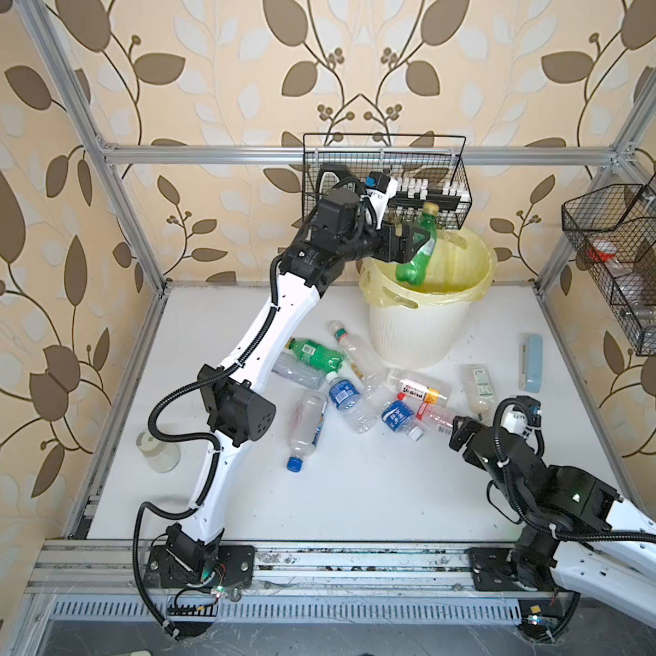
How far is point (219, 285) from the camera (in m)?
1.227
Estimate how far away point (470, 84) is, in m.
0.832
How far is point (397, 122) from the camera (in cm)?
88.3
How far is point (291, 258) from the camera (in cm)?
61.4
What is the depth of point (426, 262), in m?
0.815
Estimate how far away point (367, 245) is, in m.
0.687
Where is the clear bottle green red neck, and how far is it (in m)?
(357, 354), 1.026 m
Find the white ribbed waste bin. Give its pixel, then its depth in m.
(420, 332), 0.916 m
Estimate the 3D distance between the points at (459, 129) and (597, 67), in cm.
27.3
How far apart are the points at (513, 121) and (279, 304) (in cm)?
70.2
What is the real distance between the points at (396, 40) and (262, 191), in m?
0.437
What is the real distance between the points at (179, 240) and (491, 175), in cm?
84.6
